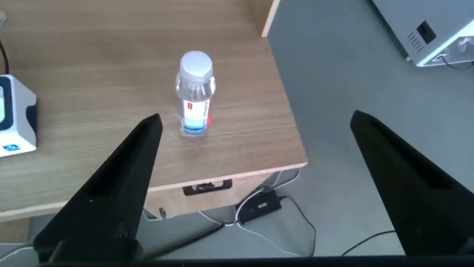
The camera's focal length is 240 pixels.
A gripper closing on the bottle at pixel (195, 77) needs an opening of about 5.0 cm.
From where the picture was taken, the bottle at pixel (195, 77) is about 32.4 cm away.
